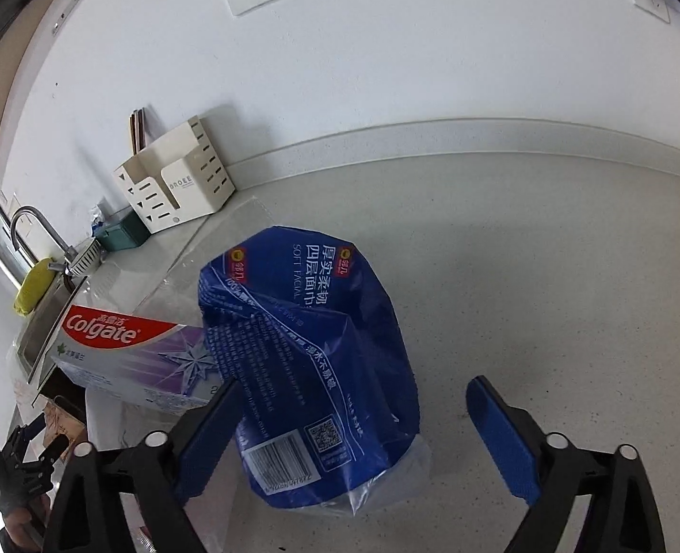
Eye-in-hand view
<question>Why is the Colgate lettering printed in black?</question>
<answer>The Colgate lettering is actually white, on a red background.</answer>
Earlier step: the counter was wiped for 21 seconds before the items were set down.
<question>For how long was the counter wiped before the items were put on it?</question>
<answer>21 seconds</answer>
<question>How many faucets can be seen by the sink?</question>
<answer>There is one faucet.</answer>
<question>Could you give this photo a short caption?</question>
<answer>A gripper reaches toward a crumpled plastic package on a pale countertop near a sink.</answer>
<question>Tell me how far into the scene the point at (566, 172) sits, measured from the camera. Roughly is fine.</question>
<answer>Approximately 287 millimetres.</answer>
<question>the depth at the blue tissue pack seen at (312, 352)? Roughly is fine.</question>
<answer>116 millimetres or so.</answer>
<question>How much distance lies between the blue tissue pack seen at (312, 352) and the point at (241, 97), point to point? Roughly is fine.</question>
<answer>Somewhere around 441 millimetres.</answer>
